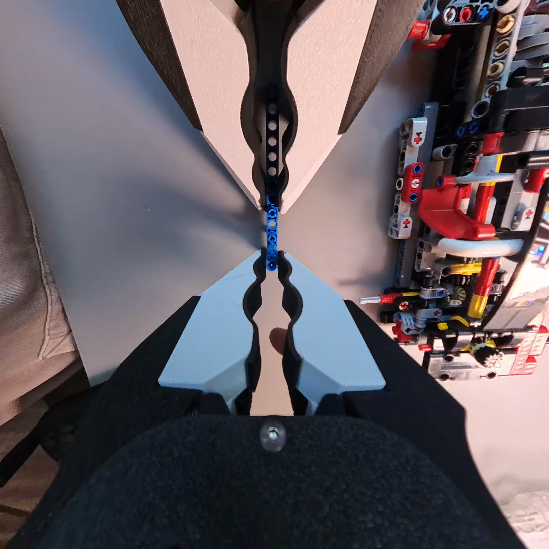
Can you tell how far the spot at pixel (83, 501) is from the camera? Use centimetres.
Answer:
4.1 cm
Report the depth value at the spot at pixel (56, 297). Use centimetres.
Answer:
18.4 cm
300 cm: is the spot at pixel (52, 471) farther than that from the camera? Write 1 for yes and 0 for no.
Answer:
0
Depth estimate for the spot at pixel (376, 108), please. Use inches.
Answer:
5.6 in
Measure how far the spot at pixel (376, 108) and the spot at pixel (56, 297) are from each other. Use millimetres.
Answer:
270 mm
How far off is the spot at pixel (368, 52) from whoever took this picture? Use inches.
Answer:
3.0 in
